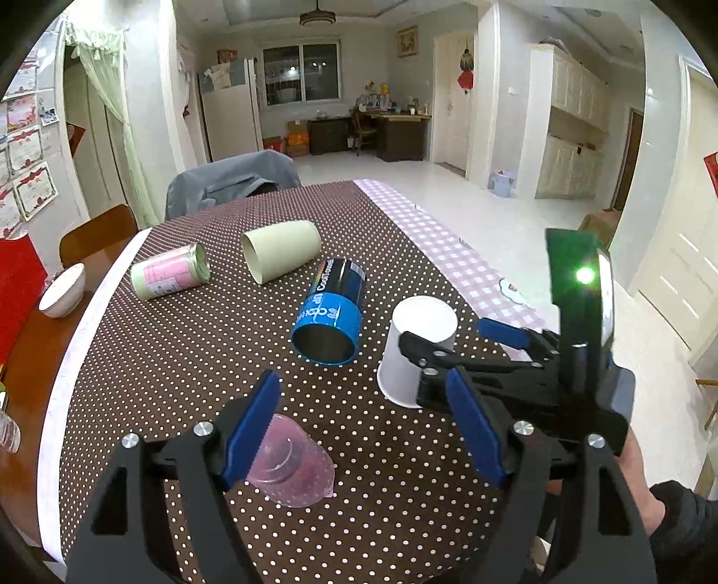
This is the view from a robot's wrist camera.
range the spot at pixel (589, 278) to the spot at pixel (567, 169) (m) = 4.07
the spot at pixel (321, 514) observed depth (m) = 0.17
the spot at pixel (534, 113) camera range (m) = 2.18
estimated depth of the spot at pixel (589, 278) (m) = 0.09
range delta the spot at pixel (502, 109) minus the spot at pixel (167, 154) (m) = 0.65
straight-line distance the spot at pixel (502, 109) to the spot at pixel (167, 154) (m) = 3.32
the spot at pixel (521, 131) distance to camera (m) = 2.44
